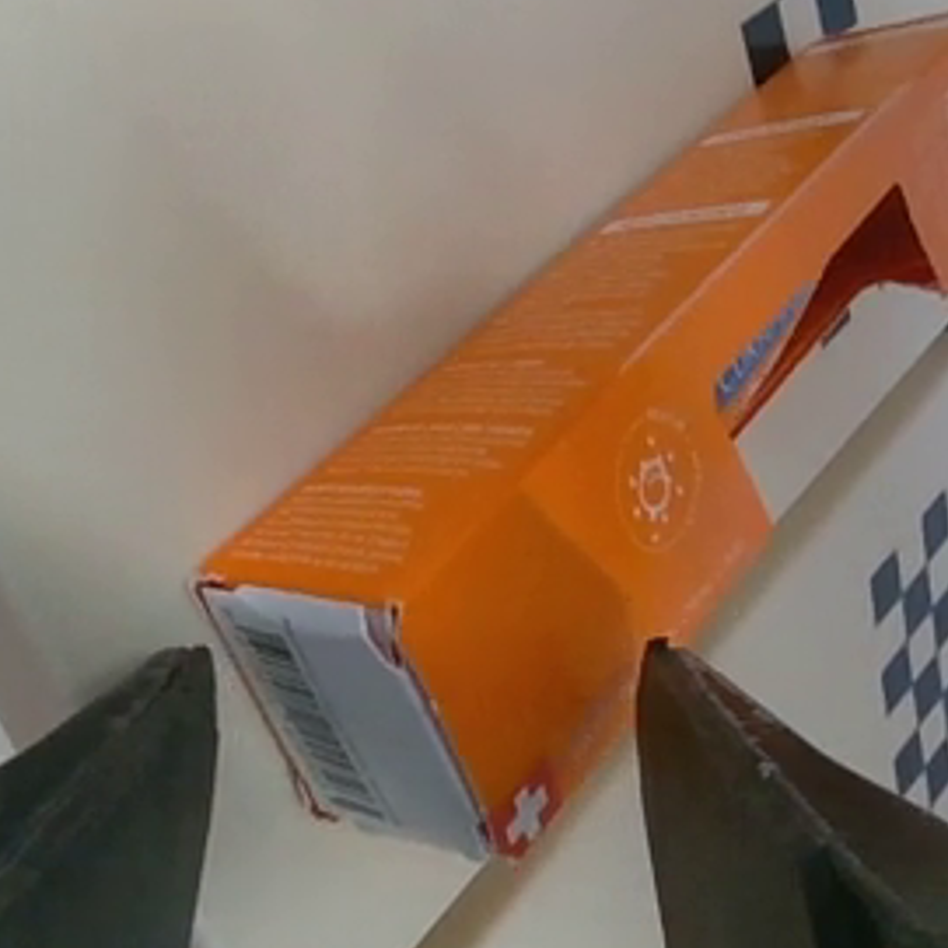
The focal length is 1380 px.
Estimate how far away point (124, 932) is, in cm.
10.2
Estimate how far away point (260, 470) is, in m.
0.158
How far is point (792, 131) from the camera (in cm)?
20.3
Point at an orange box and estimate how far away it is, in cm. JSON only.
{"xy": [439, 617], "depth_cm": 13.6}
